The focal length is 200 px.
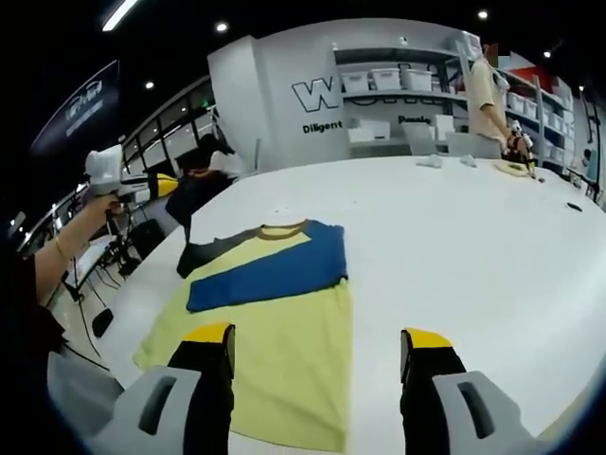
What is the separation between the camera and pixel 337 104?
219.3 cm

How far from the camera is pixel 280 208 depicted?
0.607 metres

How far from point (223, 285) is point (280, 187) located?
55.8 centimetres

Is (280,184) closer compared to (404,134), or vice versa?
(280,184)

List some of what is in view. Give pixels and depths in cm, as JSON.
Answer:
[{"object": "garment", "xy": [271, 322], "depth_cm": 26.0}, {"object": "white table", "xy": [473, 246], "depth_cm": 29.4}]

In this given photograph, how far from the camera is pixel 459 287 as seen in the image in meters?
0.235

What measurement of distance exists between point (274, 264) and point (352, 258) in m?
0.144

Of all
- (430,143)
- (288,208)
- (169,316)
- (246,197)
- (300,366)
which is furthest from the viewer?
(430,143)

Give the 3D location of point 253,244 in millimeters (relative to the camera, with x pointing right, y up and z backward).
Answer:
(-140, -16, -448)

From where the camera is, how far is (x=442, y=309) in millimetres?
216

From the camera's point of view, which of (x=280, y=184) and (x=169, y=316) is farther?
(x=280, y=184)

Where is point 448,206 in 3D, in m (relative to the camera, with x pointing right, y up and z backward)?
(0.351, 0.081, -0.435)

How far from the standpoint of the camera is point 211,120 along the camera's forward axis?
2.076 metres

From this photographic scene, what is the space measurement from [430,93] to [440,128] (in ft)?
1.420

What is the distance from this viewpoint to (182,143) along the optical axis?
303.6cm

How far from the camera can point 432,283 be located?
0.258 meters

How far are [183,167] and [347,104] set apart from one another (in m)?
3.063

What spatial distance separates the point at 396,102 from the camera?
203.9cm
